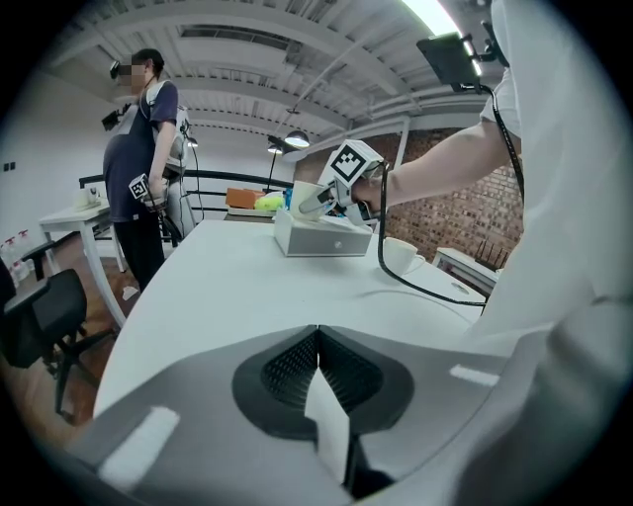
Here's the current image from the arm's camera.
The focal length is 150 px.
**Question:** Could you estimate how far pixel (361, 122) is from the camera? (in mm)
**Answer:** 2751 mm

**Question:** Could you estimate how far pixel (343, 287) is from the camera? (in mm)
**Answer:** 259 mm

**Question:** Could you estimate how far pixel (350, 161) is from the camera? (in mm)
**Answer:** 242 mm

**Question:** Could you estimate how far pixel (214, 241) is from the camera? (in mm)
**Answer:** 308 mm

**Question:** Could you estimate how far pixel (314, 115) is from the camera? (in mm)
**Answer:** 2607 mm

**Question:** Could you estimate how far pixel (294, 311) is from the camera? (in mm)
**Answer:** 182 mm

